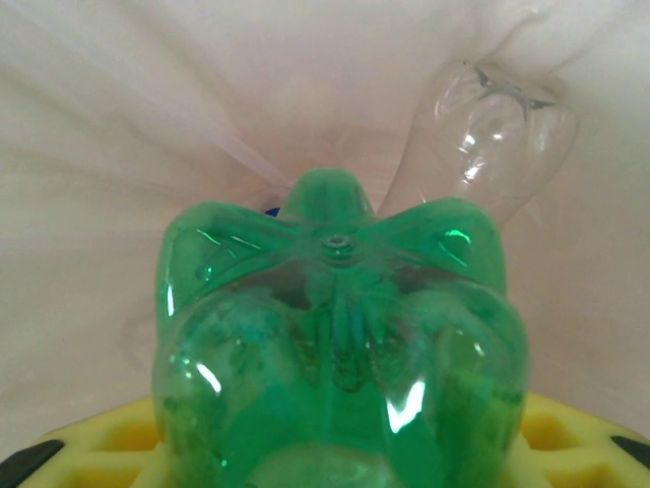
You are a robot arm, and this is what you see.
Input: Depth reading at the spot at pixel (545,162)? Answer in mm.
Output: 151
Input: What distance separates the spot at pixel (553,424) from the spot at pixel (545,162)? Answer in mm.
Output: 113
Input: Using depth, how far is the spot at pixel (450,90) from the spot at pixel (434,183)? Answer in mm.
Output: 37
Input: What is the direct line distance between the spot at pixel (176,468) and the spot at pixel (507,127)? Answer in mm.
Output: 146
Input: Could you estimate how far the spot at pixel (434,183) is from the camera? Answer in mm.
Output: 168
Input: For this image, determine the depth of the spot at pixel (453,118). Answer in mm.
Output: 152
